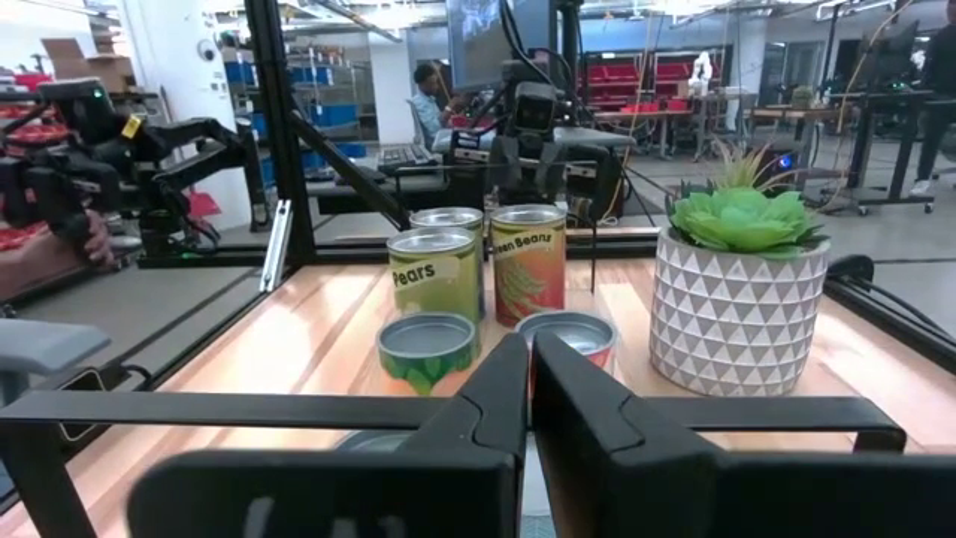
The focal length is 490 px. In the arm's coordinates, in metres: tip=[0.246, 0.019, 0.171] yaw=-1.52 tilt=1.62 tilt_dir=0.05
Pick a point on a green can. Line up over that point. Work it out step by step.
Green can: pixel (433, 262)
Going straight down, the gripper lands: below the picture
Gap right in the picture ≈ -0.050 m
Gap up in the picture ≈ 0.245 m
Picture right, in the arm's axes = (cos(yaw), sin(yaw)) = (cos(-1.52), sin(-1.52)) = (0.051, -0.999)
Picture up, in the arm's axes = (-sin(yaw), cos(yaw)) = (0.999, 0.051)
Move = gap right × picture right + gap up × picture up = -0.050 × (0.051, -0.999) + 0.245 × (0.999, 0.051) = (0.242, 0.062) m
Goal = tip + move = (0.246, 0.019) + (0.242, 0.062) = (0.488, 0.081) m
Length of the move = √(0.242² + 0.062²) = 0.250 m
Lined up before moving (within 0.02 m)? 0.250 ≥ 0.02, so no
